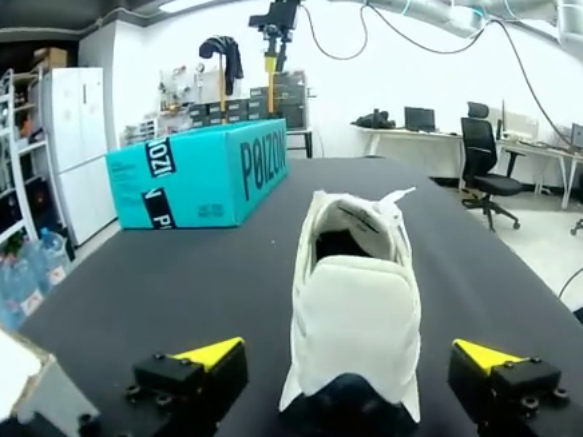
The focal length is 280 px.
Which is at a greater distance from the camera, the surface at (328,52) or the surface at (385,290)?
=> The surface at (328,52).
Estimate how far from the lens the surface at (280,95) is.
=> About 2.69 meters.
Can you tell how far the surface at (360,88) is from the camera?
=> About 2.86 meters.
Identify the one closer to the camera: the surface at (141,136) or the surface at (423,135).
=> The surface at (423,135).
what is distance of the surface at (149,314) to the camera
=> About 0.27 meters.
